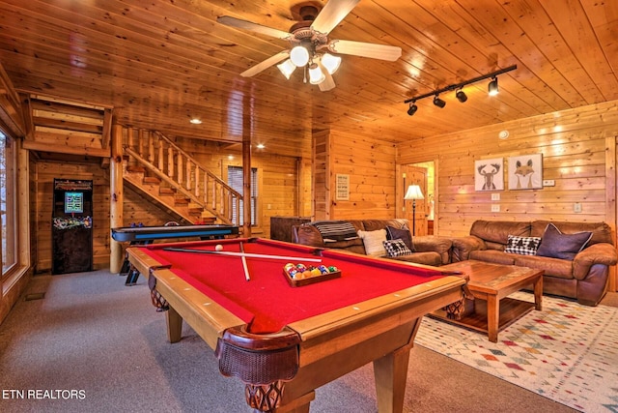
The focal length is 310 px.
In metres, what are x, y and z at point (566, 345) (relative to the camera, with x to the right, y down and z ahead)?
(2.02, 1.09, 2.40)

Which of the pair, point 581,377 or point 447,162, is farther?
point 447,162

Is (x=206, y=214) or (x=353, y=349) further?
(x=206, y=214)

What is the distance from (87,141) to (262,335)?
5.03m

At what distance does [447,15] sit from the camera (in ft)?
7.09

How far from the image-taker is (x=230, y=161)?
7.38m

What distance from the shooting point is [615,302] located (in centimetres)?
352

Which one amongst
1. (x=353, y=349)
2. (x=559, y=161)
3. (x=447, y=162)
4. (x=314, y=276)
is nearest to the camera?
(x=353, y=349)

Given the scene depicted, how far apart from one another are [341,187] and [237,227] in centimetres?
193

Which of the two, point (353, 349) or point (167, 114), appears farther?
point (167, 114)

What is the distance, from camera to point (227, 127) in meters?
5.29

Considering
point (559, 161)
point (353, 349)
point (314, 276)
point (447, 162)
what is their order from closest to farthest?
point (353, 349) < point (314, 276) < point (559, 161) < point (447, 162)

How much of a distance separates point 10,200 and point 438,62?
17.4ft

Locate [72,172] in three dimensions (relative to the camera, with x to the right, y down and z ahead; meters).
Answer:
(-4.19, -0.60, 5.44)

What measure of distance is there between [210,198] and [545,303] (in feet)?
19.9

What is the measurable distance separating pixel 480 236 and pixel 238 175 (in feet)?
17.9

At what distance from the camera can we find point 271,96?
149 inches

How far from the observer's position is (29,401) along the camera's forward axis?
1.72 meters

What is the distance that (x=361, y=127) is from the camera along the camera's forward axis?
516 centimetres

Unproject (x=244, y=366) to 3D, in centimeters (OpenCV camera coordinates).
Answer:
(-17, 41, 79)

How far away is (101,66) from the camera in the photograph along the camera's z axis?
2912 millimetres

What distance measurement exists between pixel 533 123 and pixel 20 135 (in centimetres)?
709

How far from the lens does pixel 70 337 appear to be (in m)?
2.55
